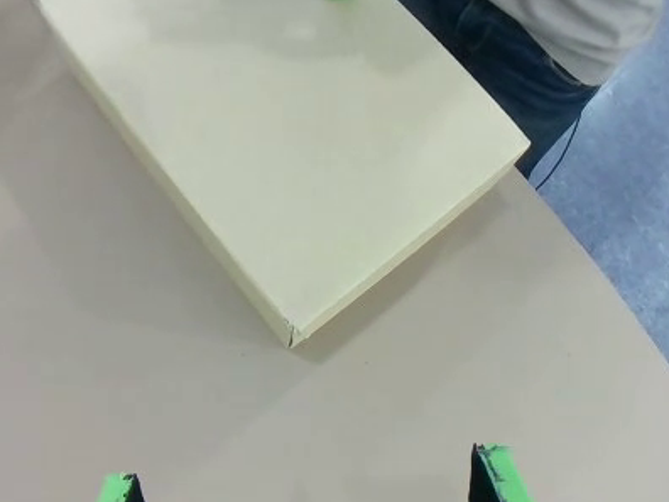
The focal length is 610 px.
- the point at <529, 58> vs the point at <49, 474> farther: the point at <529, 58>
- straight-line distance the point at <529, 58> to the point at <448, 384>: 42.0 centimetres
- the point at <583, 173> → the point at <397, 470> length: 133.4 centimetres
